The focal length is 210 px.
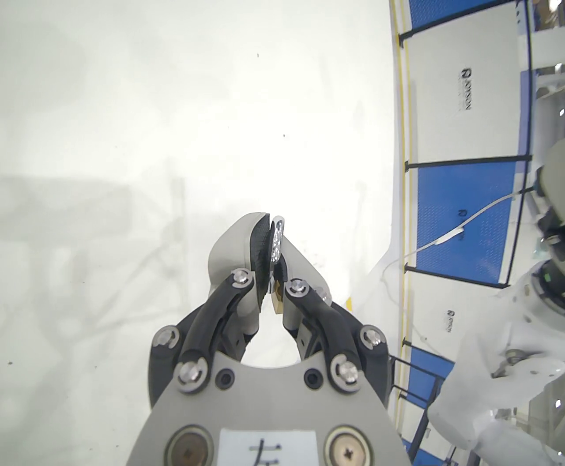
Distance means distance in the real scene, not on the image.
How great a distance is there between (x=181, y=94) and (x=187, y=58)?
28 mm

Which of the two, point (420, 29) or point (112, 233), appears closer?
point (112, 233)

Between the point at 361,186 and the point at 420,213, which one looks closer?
the point at 361,186

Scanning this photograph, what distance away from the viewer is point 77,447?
133 millimetres

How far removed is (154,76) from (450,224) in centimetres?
327.4

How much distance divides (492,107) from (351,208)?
2.791 metres

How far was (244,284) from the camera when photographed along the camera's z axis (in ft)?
0.283

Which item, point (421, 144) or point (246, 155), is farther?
point (421, 144)

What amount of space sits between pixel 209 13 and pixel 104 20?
0.268ft

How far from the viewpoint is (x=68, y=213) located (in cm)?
12.0

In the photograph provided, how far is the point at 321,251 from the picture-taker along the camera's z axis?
323mm

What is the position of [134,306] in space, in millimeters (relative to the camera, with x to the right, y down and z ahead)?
(-104, 54, 153)

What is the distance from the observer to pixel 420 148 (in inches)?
98.98

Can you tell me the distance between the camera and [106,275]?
5.43 inches

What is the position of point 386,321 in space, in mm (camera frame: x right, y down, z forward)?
(1644, 1288, 3031)

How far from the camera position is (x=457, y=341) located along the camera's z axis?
298.2cm

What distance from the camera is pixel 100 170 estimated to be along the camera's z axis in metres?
0.128

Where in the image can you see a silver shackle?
(277, 236)
